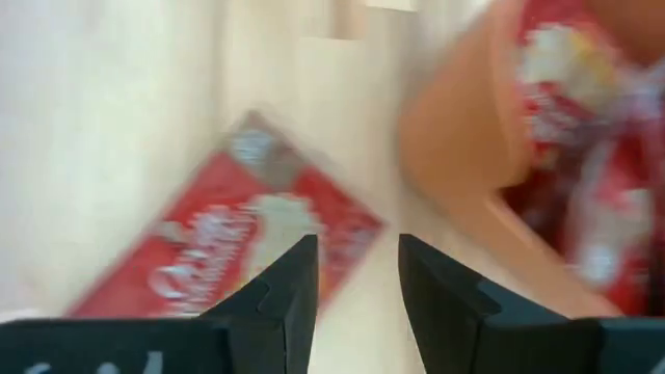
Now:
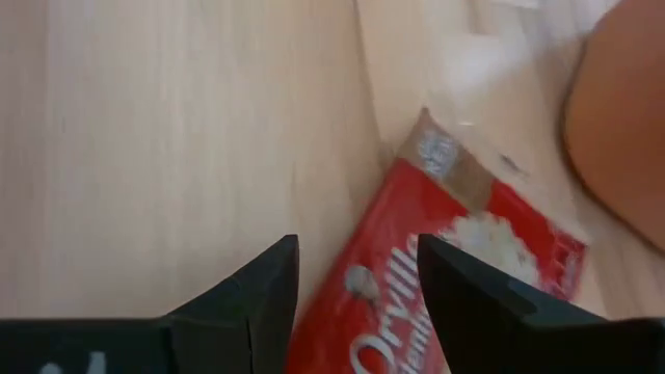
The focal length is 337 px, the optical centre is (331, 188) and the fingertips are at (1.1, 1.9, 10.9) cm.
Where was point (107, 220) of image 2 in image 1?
out of view
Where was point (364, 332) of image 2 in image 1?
[167, 264]
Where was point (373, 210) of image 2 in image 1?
[190, 186]
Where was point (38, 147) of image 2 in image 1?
out of view
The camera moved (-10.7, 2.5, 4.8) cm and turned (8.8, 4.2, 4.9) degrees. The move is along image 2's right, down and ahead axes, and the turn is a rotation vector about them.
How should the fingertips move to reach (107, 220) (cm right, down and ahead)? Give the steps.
In image 1: out of view, so can't triangulate
Estimated depth ~ 10.1 cm
Right of the camera = (x - centre x) * depth / focal length = (107 - 331) * 10.1 / 337 = -6.7 cm
Down from the camera = (y - centre y) * depth / focal length = (220 - 188) * 10.1 / 337 = 1.0 cm
From the fingertips = (right, down, depth) - fingertips = (-6.7, 1.0, 10.1) - (1.1, 1.9, 10.9) = (-7.8, -0.9, -0.8) cm
Is that point where the fingertips would close? no
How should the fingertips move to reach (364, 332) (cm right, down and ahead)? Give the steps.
In image 1: (167, 264)
Lens distortion: small
With the camera's turn undone = (167, 264) rotated by (-8.8, -4.2, -4.9) degrees = (136, 342)
Shift in x = 136 - 364 = -228 px
Pixels from centre = 136 - 331 = -195 px
Depth = (focal length * move right - pixels from centre * move ahead) / shift = (337 * (-10.7) - (-195) * 4.8) / (-228) = (-3605.9 - (-936)) / (-228) = -2669.9 / (-228) = 11.7 cm
Right of the camera = (x - centre x) * depth / focal length = (364 - 331) * 11.7 / 337 = 1.1 cm
Down from the camera = (y - centre y) * depth / focal length = (332 - 188) * 11.7 / 337 = 5.0 cm
From the fingertips = (right, down, depth) - fingertips = (1.1, 5.0, 11.7) - (1.1, 1.9, 10.9) = (0.0, 3.1, 0.8) cm
Is that point where the fingertips would close? no
